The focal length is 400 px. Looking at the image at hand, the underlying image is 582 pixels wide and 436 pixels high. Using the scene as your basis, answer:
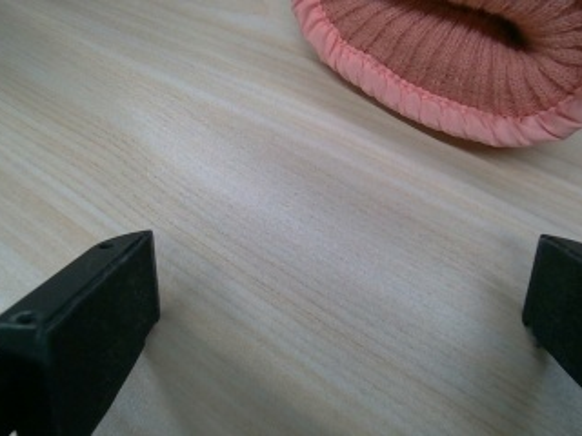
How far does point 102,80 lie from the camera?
0.14m

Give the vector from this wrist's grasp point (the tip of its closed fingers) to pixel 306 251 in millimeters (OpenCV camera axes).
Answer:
(-7, 1, -5)

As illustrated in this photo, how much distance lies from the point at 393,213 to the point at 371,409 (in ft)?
0.17

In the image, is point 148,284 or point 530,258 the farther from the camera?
point 530,258

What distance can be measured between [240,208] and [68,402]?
6.7 centimetres

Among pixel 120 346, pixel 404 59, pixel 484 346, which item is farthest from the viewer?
pixel 404 59

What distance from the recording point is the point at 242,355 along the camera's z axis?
96 mm

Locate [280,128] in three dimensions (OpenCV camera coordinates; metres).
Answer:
(-0.003, -0.029, 0.127)

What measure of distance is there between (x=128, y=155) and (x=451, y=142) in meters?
0.10

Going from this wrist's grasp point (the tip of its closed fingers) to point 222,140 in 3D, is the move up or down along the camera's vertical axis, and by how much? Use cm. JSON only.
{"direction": "up", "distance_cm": 3.3}

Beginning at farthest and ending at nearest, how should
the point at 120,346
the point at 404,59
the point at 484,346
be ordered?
the point at 404,59, the point at 484,346, the point at 120,346

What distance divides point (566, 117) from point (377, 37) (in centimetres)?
5.6

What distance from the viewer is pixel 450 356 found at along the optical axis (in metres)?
0.09

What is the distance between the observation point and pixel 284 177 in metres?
0.12

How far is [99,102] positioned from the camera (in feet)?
0.44

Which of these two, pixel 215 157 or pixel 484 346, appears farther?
pixel 215 157

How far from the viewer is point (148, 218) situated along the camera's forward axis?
0.11 m

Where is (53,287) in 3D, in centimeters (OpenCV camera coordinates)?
(-3.7, 1.1, 6.2)

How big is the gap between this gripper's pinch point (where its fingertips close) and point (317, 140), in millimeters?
35

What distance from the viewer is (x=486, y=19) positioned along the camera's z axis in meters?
0.10

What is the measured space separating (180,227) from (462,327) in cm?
7.9

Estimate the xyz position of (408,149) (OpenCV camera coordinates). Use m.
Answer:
(0.036, -0.021, 0.122)

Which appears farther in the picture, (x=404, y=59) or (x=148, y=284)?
(x=404, y=59)

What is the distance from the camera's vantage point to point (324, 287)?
0.337 ft

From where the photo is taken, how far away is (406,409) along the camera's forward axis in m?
0.09

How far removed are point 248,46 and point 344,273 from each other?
9.2 cm

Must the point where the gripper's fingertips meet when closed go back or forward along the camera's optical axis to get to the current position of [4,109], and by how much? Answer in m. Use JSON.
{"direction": "forward", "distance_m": 0.021}
